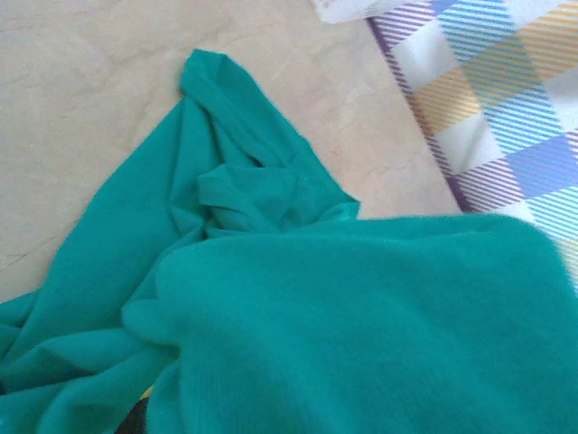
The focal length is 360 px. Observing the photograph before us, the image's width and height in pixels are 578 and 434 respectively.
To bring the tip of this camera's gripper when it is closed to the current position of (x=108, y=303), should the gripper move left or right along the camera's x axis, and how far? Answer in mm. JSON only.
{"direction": "left", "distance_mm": 99}

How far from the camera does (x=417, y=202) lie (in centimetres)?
50.9

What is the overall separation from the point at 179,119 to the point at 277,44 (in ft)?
0.608

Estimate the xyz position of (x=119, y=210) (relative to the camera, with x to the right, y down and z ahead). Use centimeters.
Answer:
(-10.2, -0.5, 21.9)

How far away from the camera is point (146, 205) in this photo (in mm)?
234

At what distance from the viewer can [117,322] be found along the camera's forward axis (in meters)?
0.197

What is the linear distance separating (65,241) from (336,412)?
18.7 centimetres

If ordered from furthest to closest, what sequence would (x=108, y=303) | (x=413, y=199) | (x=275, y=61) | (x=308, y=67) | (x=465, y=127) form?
(x=465, y=127) > (x=413, y=199) > (x=308, y=67) > (x=275, y=61) > (x=108, y=303)

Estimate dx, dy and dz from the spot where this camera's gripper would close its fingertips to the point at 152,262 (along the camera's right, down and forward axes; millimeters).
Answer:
(-84, -7, 131)

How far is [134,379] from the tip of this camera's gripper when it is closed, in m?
0.100

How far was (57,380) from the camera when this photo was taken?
0.164 m

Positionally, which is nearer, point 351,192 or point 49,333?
point 49,333

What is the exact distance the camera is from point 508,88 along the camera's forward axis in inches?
22.32

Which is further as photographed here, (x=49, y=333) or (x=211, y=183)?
(x=211, y=183)

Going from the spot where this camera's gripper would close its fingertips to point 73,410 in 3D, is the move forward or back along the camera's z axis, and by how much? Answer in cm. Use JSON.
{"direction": "forward", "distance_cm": 5.6}

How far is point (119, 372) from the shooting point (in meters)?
0.156

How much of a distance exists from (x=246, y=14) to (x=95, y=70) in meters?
0.195

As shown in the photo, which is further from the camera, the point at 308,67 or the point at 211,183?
the point at 308,67

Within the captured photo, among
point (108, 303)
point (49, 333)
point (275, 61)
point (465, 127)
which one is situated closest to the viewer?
point (49, 333)

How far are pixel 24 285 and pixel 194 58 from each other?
20.8 cm

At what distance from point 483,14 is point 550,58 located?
119 millimetres

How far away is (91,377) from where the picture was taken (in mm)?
157

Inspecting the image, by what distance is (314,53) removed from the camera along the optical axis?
0.442 m

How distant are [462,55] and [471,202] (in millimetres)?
262

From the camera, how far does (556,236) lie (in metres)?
0.614

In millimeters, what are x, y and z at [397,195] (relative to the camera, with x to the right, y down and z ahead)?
(153, -30, 477)

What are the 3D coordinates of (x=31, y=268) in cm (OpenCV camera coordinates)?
(-13.7, 2.8, 19.1)
